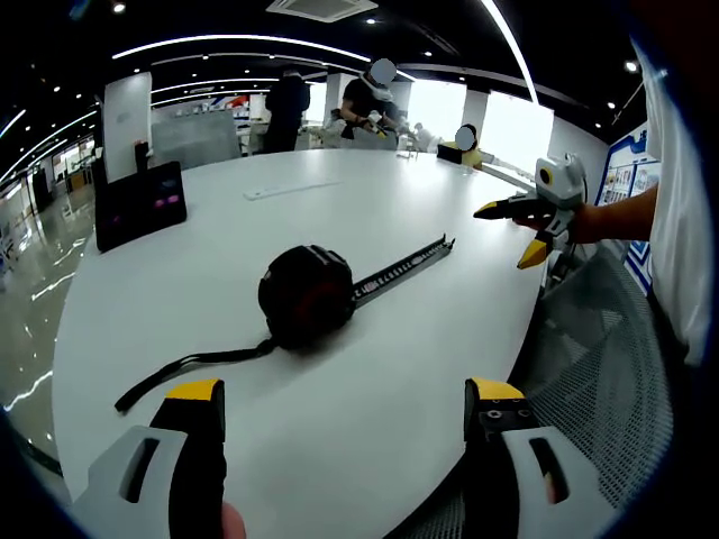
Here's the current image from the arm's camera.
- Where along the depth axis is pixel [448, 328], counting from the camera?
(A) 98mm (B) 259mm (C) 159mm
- (B) 259mm
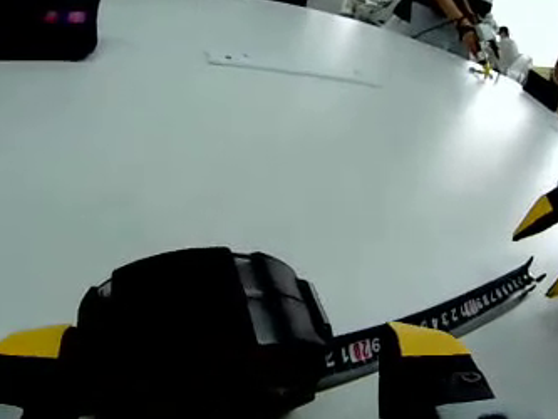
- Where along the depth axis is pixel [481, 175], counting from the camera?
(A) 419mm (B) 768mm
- (A) 419mm
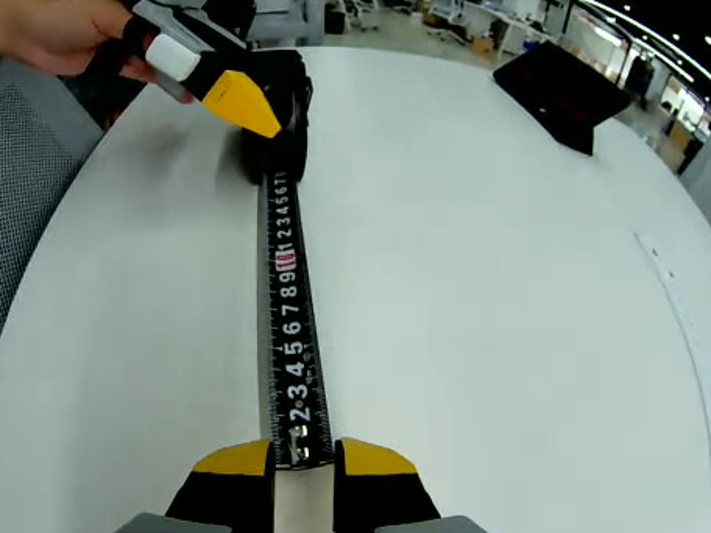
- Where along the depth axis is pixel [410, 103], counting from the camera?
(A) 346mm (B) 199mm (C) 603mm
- (A) 346mm
